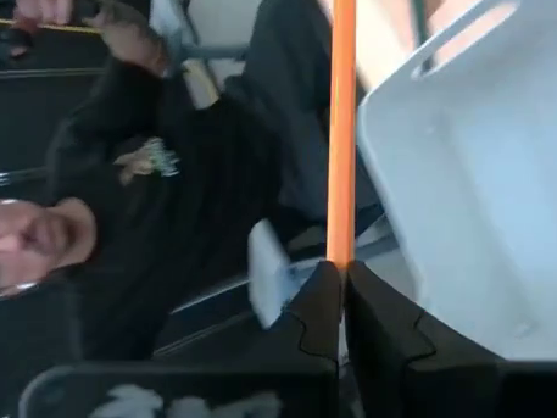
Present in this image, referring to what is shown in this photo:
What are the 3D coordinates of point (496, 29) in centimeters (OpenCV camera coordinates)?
(11.9, -9.8, 20.6)

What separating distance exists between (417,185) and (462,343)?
188mm

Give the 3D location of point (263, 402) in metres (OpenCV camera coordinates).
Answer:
(-0.001, 0.017, 0.035)

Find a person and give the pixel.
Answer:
(116,198)

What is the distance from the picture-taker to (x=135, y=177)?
563 mm

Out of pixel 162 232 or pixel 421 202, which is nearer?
pixel 421 202

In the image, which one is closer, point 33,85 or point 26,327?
point 26,327

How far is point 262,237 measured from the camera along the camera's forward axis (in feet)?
2.144

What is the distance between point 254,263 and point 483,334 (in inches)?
19.18

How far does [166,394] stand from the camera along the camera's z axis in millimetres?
35

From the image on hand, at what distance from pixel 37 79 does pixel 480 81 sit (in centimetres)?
182.3

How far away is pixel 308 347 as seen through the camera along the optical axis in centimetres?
6.0

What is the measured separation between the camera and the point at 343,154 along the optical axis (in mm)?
111

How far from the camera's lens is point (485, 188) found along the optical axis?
259 millimetres

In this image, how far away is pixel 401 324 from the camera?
0.220 feet

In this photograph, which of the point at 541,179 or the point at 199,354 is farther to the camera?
the point at 199,354

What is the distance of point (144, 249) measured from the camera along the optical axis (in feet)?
1.828

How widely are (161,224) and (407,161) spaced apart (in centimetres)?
41.9
